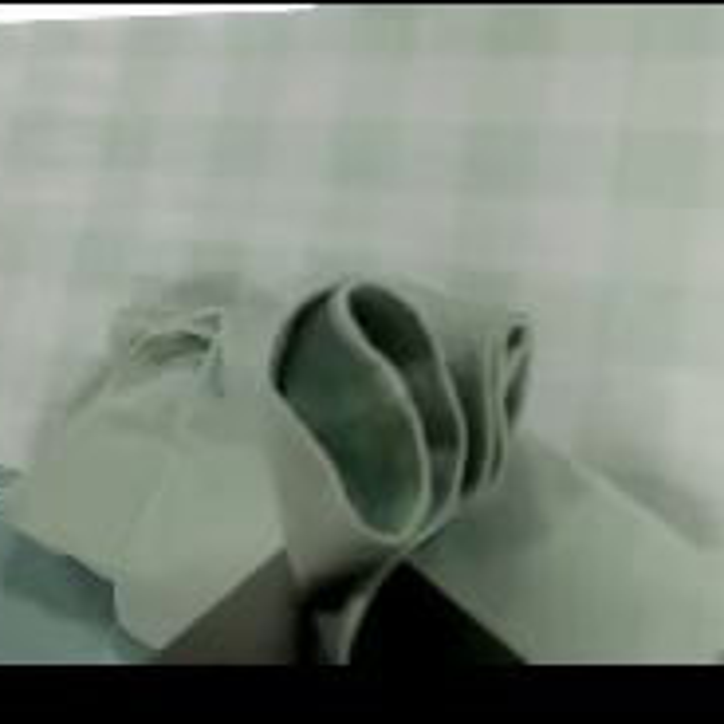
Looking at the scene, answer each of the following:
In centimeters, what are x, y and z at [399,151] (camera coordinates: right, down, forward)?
(2.0, -11.4, 49.1)

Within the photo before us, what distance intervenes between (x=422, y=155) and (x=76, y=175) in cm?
22.4

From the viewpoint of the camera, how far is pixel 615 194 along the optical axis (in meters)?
0.448

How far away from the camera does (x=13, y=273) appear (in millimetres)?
559

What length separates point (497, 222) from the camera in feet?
1.519

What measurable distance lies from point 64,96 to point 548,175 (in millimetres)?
318

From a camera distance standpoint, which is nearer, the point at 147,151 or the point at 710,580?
the point at 710,580

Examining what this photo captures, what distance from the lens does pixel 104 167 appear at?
1.820ft

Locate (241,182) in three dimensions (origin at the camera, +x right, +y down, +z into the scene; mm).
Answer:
(-69, -103, 519)

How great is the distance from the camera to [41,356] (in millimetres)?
537

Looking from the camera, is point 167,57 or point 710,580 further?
point 167,57

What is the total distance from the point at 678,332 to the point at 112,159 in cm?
34.6

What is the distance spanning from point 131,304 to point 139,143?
0.104 meters

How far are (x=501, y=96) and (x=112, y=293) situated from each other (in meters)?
0.247

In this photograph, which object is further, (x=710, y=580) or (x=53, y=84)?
(x=53, y=84)

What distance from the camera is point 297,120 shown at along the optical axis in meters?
0.517

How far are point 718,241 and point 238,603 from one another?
1.132 feet

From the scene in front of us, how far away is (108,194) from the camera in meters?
0.549

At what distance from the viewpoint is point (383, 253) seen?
0.479 m

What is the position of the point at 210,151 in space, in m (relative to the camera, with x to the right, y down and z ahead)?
(-0.089, -0.124, 0.531)

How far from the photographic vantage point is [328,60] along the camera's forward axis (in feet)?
1.703
